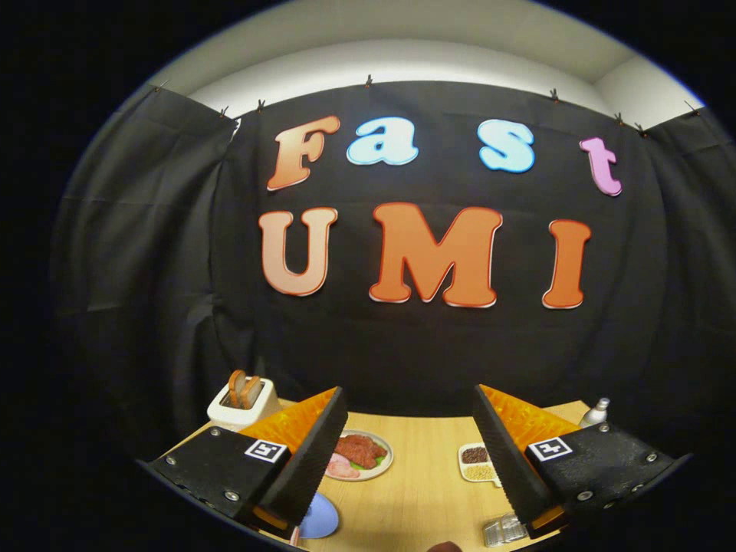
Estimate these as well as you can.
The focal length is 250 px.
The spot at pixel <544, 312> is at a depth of 55.8 centimetres.
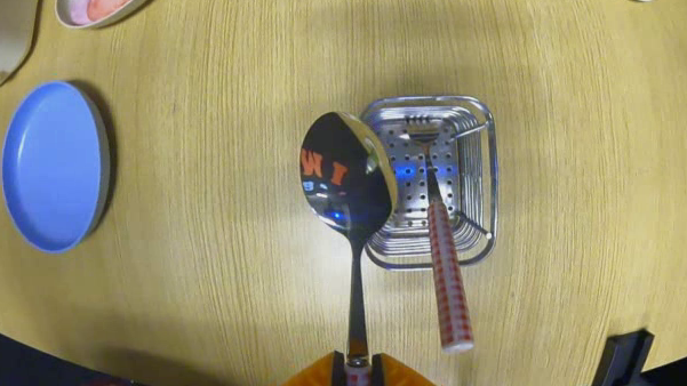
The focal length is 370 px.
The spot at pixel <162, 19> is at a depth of 31.6 centimetres.
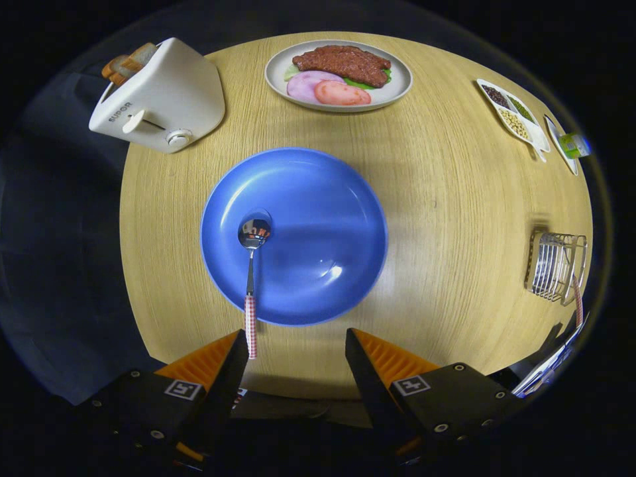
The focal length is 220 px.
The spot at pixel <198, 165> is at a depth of 26.6 centimetres.
